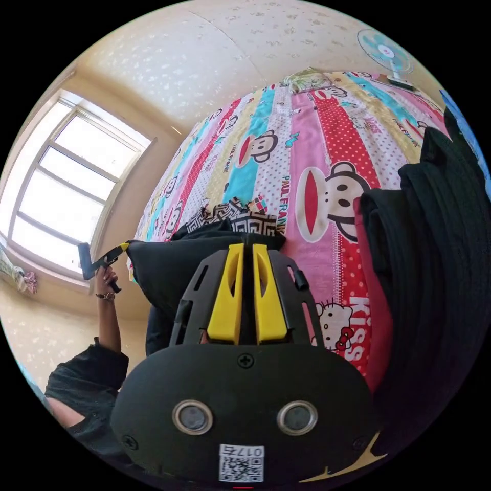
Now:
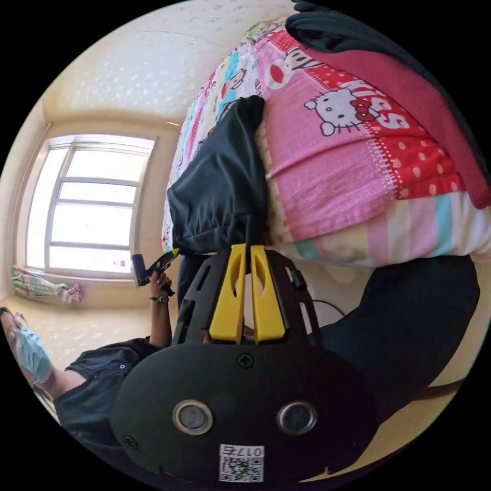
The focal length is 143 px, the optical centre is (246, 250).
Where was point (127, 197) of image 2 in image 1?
[102, 192]
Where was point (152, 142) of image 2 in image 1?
[148, 141]
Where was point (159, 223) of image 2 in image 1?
[127, 233]
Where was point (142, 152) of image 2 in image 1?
[135, 147]
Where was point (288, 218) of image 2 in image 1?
hidden
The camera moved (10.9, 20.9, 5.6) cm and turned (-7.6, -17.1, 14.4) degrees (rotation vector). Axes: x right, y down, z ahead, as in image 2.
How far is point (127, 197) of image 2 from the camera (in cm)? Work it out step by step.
Same point in image 1: (102, 192)
Lens distortion: too large to triangulate
Estimated depth ≈ 129.4 cm
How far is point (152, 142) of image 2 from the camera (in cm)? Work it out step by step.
Same point in image 1: (148, 141)
Lens distortion: too large to triangulate
Estimated depth ≈ 126.9 cm
